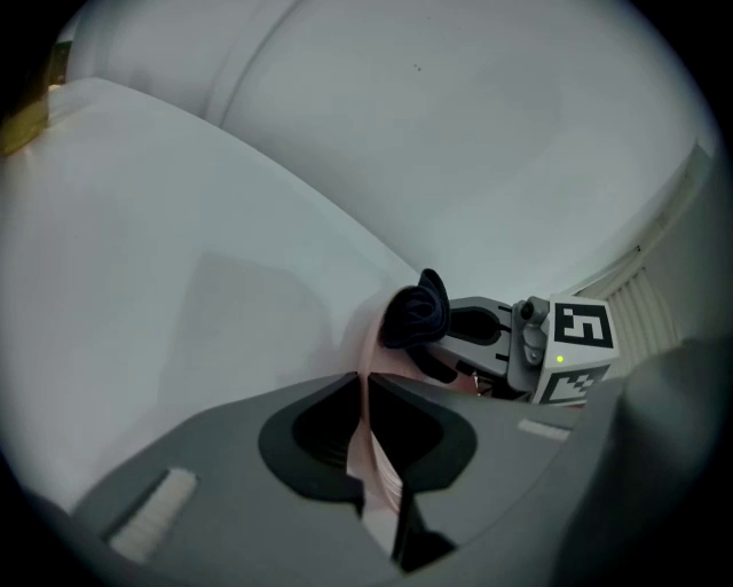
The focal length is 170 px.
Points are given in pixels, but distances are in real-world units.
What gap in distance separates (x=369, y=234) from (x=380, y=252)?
3.7cm

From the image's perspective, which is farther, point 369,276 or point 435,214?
point 435,214

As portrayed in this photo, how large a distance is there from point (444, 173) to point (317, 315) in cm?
32.0

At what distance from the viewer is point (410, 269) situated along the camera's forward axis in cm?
36.7

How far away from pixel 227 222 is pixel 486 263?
0.63 m

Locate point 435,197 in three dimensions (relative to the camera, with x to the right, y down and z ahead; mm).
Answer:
(140, -184, 305)

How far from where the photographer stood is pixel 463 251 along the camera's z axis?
1.438 ft

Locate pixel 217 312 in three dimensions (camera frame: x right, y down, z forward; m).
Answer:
(-0.095, 0.014, 0.090)

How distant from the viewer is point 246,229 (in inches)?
4.82

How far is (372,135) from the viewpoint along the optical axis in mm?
206

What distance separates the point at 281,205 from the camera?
160 mm

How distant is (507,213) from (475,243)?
0.11 meters

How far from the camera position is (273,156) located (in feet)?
0.68

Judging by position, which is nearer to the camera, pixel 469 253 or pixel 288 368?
pixel 288 368

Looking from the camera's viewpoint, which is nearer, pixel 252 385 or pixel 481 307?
pixel 252 385

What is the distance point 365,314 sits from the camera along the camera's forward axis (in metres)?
0.21

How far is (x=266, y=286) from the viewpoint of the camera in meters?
0.12

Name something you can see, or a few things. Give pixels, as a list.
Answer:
- cloth (415, 313)
